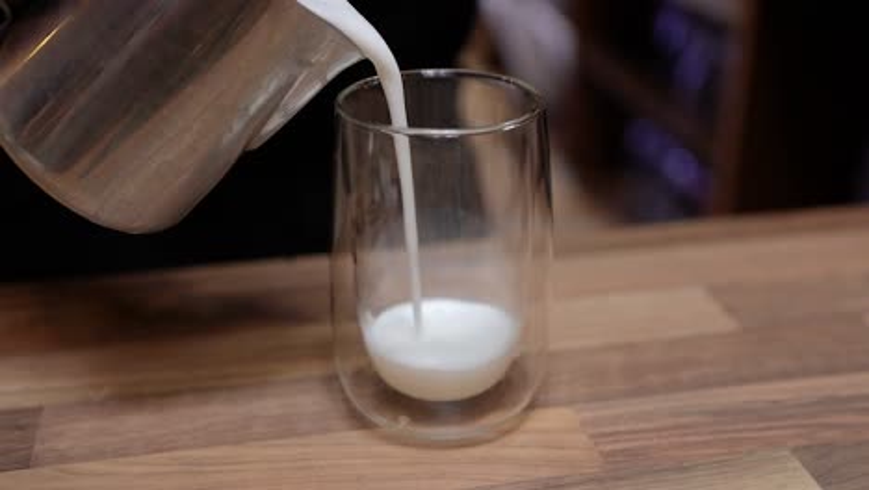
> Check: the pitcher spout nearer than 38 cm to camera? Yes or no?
No
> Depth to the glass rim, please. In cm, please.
52 cm
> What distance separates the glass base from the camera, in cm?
57 cm
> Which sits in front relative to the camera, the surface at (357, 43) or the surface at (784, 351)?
The surface at (357, 43)
